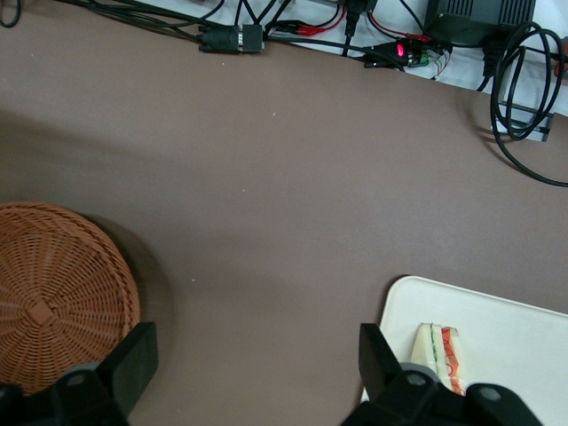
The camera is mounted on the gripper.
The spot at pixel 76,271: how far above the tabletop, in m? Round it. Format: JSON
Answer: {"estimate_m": 0.02}
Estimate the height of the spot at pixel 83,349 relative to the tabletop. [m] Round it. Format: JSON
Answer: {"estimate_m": 0.02}
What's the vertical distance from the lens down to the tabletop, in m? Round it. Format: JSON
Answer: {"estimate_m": 0.48}
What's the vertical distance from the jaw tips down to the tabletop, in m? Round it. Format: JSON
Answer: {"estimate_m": 0.31}
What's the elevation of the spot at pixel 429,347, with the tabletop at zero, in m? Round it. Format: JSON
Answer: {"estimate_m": 0.03}
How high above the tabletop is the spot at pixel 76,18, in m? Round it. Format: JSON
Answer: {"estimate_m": 0.00}
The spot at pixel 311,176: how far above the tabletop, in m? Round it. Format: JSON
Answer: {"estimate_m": 0.00}
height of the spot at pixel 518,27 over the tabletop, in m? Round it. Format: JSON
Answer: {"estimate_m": 0.06}
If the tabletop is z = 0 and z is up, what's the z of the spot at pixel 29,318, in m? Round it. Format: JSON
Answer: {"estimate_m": 0.02}
